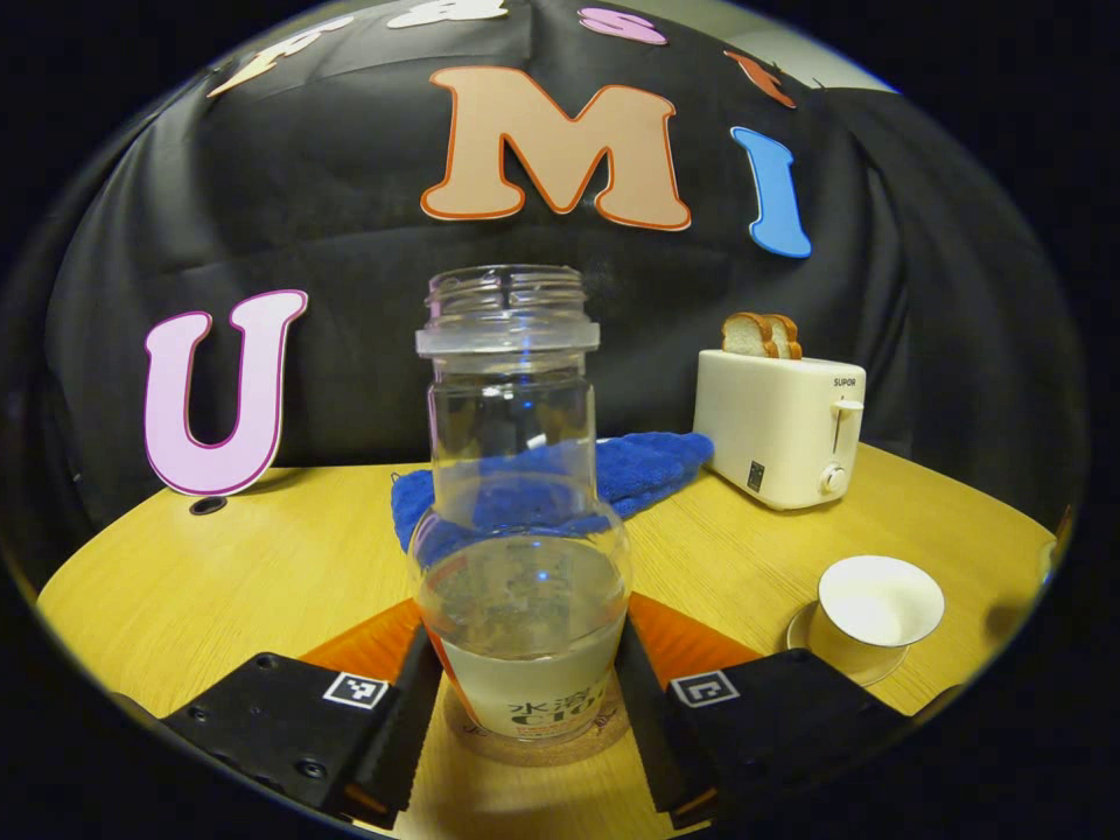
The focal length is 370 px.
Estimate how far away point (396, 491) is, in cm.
34.7
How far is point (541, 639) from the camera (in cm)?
7.4
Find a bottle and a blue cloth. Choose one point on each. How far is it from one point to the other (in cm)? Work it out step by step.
Bottle: at (517, 550), depth ≈ 7.7 cm
Blue cloth: at (648, 462), depth ≈ 34.8 cm
Offset in the image plane ≈ 11.9 cm
Depth offset = 34.8 - 7.7 = 27.1 cm
Total distance = √(offset in the image plane² + depth offset²) = √(11.9² + 27.1²) = 29.6 cm
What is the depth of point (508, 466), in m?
0.075
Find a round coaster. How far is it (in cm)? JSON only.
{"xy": [797, 634], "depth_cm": 12.6}
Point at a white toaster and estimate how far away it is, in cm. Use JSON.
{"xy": [777, 404], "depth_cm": 27.8}
